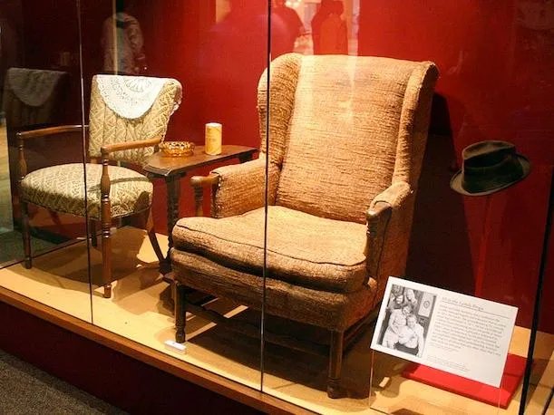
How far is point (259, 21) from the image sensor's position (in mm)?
2383

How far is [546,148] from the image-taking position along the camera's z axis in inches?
62.2

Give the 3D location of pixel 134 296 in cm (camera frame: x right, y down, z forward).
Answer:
(-56, 35, 254)

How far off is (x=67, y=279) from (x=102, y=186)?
517 mm

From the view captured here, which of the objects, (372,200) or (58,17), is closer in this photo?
(372,200)

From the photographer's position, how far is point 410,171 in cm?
208

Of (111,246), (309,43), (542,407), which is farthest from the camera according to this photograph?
(111,246)

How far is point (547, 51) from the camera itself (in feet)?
5.19

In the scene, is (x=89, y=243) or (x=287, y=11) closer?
(x=287, y=11)

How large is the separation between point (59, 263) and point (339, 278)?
155 cm

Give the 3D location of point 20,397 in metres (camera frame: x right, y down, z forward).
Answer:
(-0.90, 0.67, 2.27)

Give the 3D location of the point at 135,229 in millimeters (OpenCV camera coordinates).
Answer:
(-576, 91, 2631)

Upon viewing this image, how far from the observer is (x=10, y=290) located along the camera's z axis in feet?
8.49

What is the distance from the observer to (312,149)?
7.62 feet

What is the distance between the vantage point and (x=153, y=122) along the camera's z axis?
2.63 m

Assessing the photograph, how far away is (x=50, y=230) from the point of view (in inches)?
112

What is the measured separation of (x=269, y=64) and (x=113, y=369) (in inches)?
45.8

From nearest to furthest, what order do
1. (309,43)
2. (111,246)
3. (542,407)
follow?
1. (542,407)
2. (309,43)
3. (111,246)

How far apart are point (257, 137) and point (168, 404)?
3.57 ft

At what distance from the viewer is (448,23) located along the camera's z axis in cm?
207

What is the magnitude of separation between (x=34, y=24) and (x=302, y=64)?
1.26 m

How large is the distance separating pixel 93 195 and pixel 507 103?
1.53 meters

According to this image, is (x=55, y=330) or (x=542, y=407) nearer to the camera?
(x=542, y=407)
